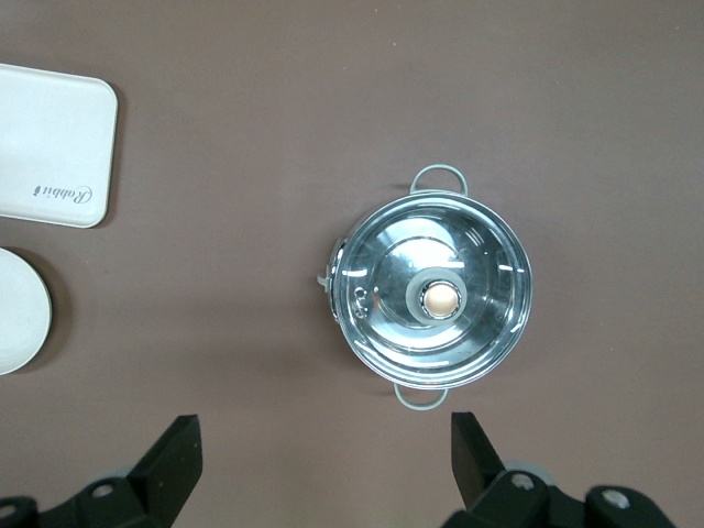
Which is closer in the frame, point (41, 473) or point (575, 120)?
point (575, 120)

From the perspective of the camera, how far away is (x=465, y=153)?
629mm

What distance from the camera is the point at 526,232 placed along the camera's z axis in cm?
63.8

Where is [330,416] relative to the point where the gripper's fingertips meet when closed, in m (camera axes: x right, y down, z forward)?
(-0.027, 0.175, 0.497)

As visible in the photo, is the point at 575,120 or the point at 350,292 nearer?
the point at 350,292

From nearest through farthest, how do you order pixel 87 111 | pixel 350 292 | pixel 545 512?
pixel 545 512 → pixel 350 292 → pixel 87 111

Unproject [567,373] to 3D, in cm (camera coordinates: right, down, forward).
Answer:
(32.8, 16.6, 65.4)

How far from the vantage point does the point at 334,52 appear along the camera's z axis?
61.9 centimetres

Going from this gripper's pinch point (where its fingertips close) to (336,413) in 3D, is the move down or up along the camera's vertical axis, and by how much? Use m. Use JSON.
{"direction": "down", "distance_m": 0.169}

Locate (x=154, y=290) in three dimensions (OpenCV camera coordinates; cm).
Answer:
(-30.6, 3.8, 64.8)

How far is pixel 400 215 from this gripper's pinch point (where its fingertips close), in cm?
40.4

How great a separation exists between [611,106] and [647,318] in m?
0.33

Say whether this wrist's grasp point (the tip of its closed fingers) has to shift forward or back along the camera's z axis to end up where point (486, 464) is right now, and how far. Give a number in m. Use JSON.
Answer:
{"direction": "back", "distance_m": 0.049}

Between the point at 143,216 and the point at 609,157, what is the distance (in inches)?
27.71

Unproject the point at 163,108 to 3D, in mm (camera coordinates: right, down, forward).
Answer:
(-284, -233, 626)

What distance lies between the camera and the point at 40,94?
622 mm

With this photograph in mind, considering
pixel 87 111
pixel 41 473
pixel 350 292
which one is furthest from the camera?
pixel 41 473

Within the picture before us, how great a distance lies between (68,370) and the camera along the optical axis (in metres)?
0.66

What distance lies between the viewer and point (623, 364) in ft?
2.14

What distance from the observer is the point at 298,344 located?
653 millimetres

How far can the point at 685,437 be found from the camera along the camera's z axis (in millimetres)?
660

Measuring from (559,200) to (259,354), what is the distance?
510mm

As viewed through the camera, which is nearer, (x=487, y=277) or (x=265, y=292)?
(x=487, y=277)

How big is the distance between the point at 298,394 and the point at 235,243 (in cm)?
25.1

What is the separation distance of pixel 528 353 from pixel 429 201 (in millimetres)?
306

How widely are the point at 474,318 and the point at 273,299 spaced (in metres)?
0.30

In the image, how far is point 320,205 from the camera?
0.64m
